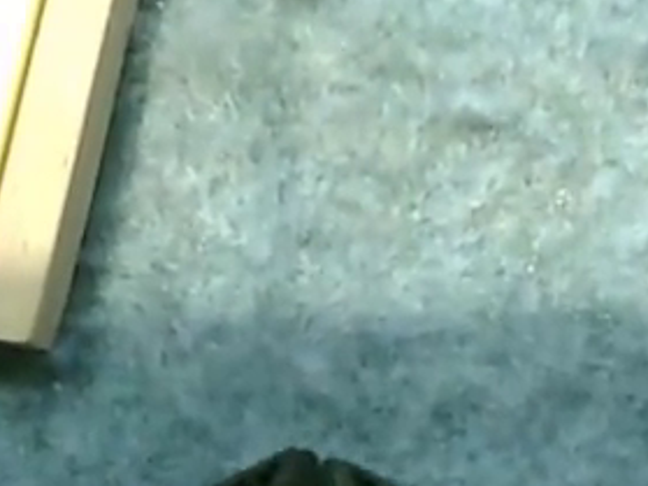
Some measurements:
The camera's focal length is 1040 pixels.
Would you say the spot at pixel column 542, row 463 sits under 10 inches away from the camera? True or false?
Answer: true
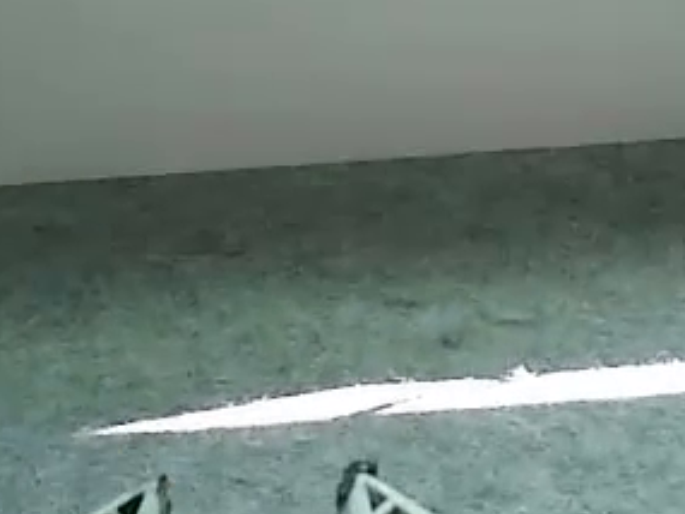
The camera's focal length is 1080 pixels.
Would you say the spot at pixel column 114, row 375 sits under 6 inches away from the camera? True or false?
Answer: false
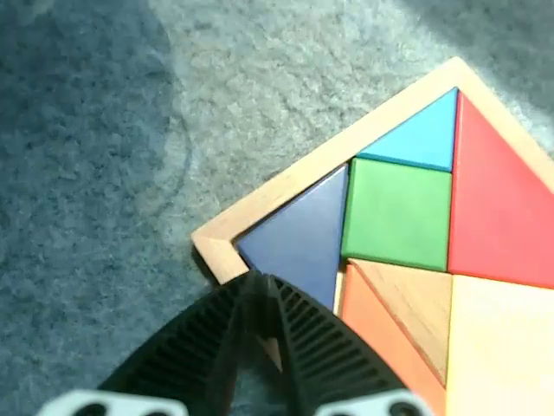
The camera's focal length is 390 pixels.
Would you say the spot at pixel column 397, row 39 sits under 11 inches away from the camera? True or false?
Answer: true
